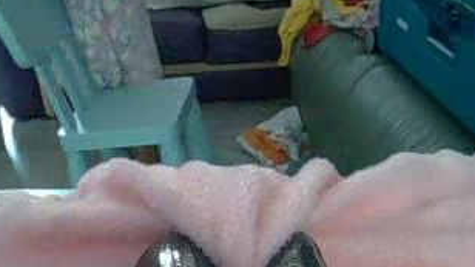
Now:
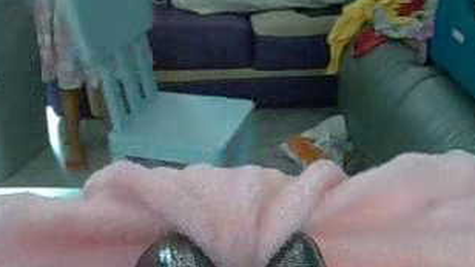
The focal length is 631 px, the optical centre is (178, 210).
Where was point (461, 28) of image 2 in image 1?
[405, 16]
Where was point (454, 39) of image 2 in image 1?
[398, 27]
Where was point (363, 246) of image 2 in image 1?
moved
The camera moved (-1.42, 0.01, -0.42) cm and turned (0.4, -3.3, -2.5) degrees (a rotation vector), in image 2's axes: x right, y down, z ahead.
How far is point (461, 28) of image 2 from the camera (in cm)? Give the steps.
Match in image 1: (405, 16)
Lens distortion: small
With the camera's turn undone = (405, 16) rotated by (-0.4, 3.3, 2.5) degrees = (455, 27)
Disparity in x = 455 - 461 = -6 px, too small to triangulate
Depth ≈ 116.3 cm
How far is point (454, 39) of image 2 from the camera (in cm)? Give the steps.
Match in image 1: (398, 27)
Lens distortion: small
With the camera's turn undone = (398, 27) rotated by (-0.4, 3.3, 2.5) degrees = (447, 38)
Disparity in x = 447 - 454 = -7 px, too small to triangulate
Depth ≈ 119.3 cm
